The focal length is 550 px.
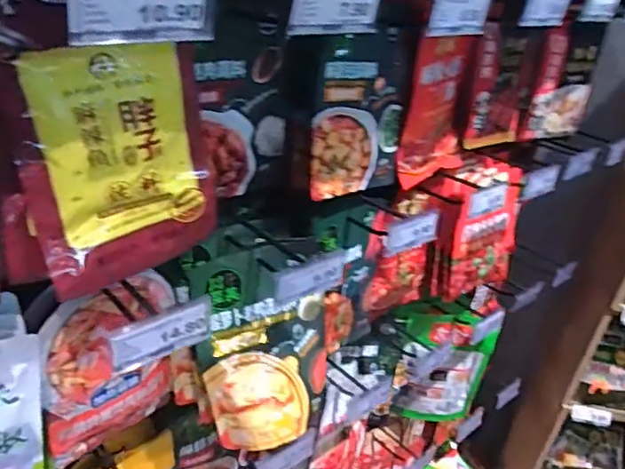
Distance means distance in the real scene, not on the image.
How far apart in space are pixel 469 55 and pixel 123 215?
2.110ft

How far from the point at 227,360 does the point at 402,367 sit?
580mm

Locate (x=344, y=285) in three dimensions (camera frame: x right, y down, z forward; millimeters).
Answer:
(48, 77, 831)

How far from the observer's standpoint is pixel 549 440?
4.607 ft

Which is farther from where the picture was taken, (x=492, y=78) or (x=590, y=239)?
(x=590, y=239)

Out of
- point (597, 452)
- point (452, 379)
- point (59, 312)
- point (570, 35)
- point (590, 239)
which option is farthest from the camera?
point (597, 452)

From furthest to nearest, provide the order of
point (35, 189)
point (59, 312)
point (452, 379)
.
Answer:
point (452, 379)
point (59, 312)
point (35, 189)

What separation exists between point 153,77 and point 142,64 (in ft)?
0.044

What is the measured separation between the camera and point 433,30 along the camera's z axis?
0.580 m

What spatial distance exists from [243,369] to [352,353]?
0.440m

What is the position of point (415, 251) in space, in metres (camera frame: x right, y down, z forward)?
(0.193, 0.032, 1.024)

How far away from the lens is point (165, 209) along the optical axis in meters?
0.515

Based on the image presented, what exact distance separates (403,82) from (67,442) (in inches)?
24.94

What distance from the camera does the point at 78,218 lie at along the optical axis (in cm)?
46.5

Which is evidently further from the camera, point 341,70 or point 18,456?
point 341,70

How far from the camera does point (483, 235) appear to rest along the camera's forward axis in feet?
3.384

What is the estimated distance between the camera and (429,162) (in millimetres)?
882

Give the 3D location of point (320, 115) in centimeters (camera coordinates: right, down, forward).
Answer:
(0.9, -14.6, 67.2)

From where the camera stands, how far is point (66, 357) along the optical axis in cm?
58.4

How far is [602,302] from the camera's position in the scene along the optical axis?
1239mm

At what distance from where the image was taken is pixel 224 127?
64.4 centimetres

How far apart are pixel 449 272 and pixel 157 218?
0.649 m

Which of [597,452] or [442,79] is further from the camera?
[597,452]
